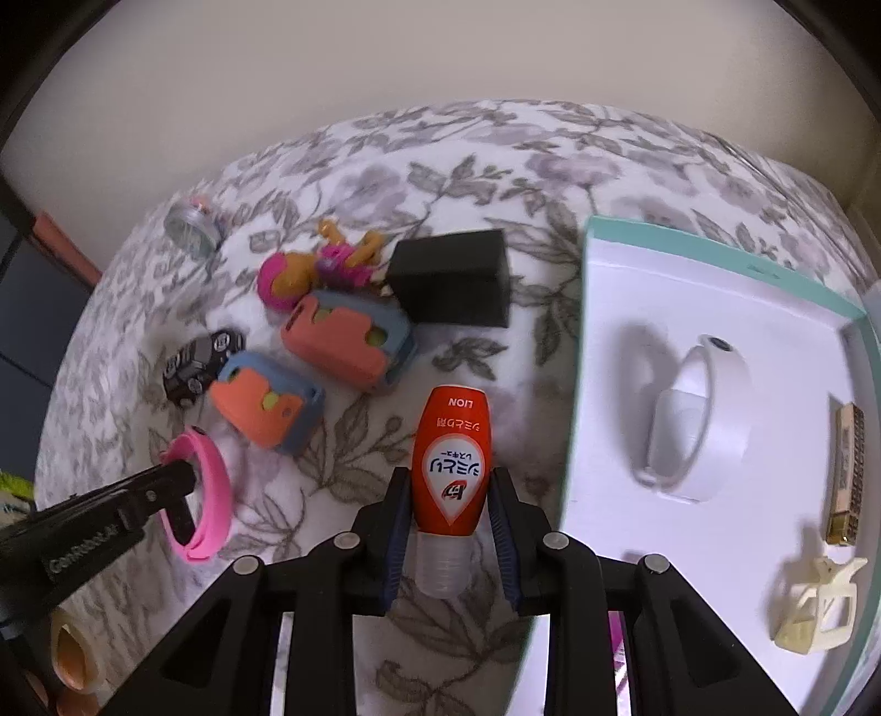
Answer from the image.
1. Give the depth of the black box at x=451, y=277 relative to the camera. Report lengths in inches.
5.2
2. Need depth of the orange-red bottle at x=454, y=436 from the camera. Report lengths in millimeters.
113
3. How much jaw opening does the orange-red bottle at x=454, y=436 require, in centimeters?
2.5
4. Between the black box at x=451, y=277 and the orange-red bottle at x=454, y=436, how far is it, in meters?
0.064
